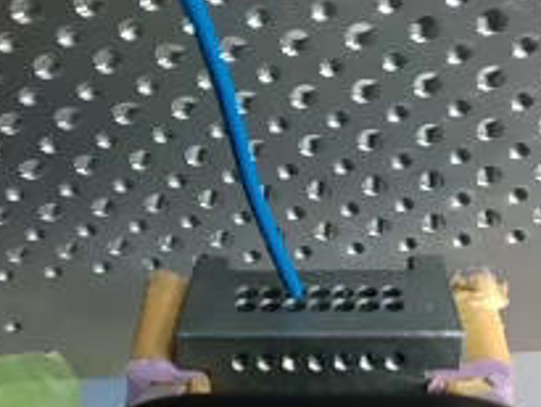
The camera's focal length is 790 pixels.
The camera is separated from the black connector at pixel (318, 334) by 4.2 in.
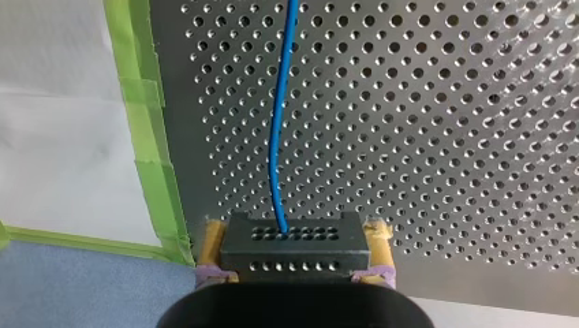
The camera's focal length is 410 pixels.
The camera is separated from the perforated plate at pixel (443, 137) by 13.9 in.
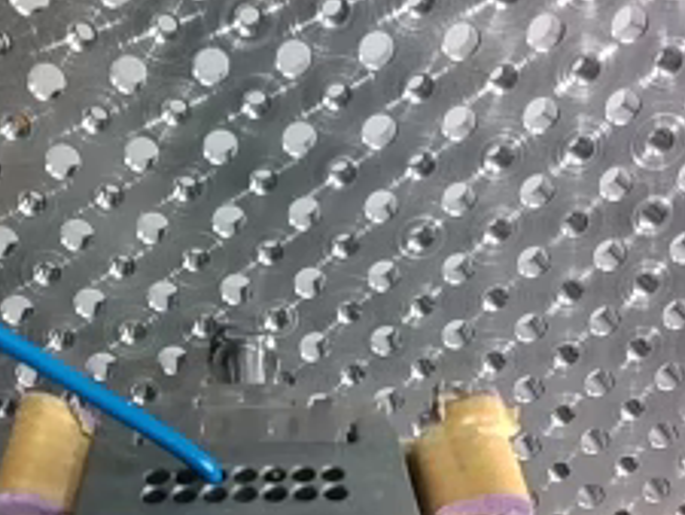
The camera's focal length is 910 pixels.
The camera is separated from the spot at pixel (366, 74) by 8.9 in.
